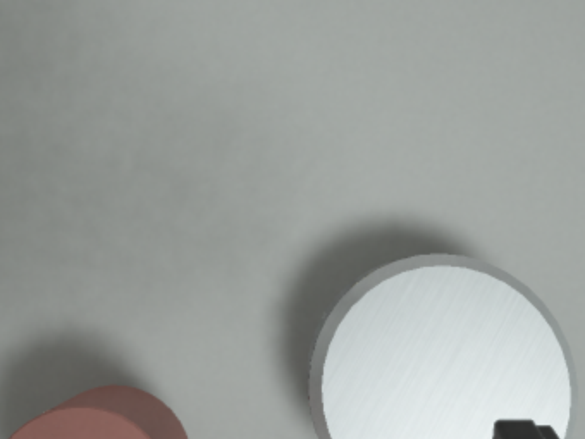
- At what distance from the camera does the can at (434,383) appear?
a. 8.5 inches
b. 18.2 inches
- a. 8.5 inches
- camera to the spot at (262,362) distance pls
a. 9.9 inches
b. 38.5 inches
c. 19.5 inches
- a. 9.9 inches
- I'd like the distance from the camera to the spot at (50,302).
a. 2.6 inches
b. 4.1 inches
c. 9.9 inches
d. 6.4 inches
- c. 9.9 inches
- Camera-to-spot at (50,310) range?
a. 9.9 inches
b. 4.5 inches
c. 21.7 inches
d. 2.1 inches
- a. 9.9 inches
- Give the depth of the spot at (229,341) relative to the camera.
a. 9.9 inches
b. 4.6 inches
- a. 9.9 inches
